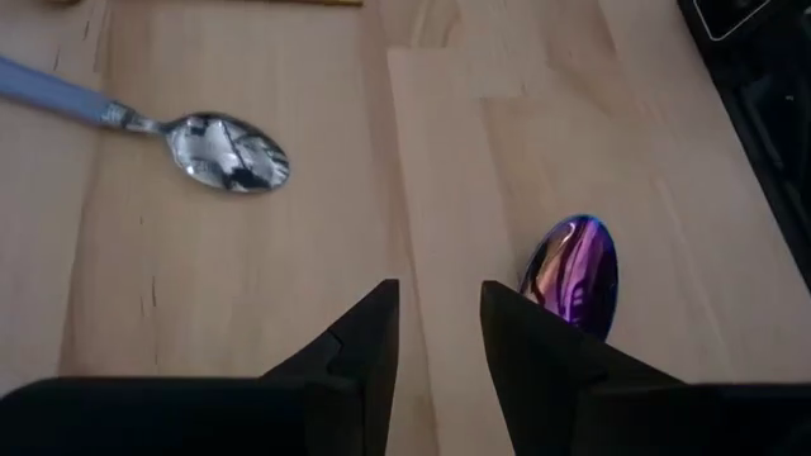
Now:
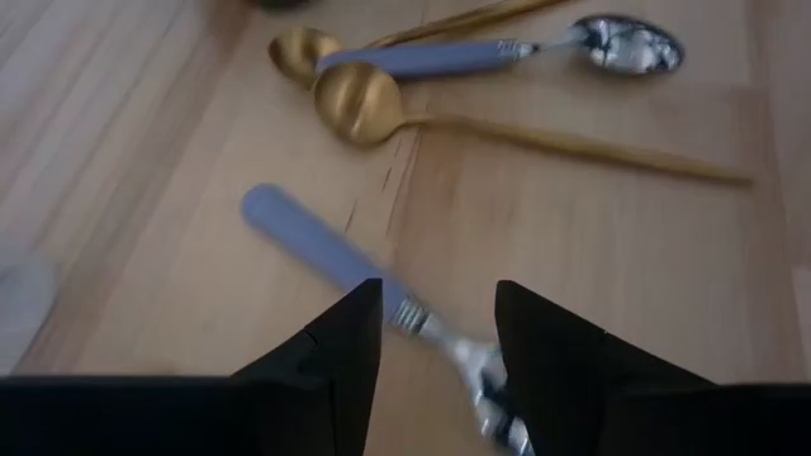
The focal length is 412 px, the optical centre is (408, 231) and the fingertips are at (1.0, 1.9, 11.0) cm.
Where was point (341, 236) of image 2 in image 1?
[52, 74]
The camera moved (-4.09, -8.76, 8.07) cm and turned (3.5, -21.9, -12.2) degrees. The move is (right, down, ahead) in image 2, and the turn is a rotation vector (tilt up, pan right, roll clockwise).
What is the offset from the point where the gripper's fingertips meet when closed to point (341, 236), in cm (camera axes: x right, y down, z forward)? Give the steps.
In image 1: (52, 74)
Lens distortion: small
Corrected for the turn = (52, 74) rotated by (-3.5, 21.9, 12.2) degrees = (298, 87)
Shift in y = 87 - 236 = -149 px
Pixels from centre = 87 - 231 = -144 px
Depth = (focal length * move down - pixels from centre * move ahead) / shift = (412 * (-8.76) - (-144) * 8.07) / (-149) = (-3609.12 - (-1162.08)) / (-149) = -2447.04 / (-149) = 16.4 cm
Right of the camera = (x - centre x) * depth / focal length = (341 - 408) * 16.4 / 412 = -2.7 cm
Down from the camera = (y - centre y) * depth / focal length = (236 - 231) * 16.4 / 412 = 0.2 cm
Offset = (right, down, depth) - fingertips = (-2.7, 0.2, 16.4) - (1.0, 1.9, 11.0) = (-3.7, -1.7, 5.4) cm
Would closing now pinch that exact spot? no
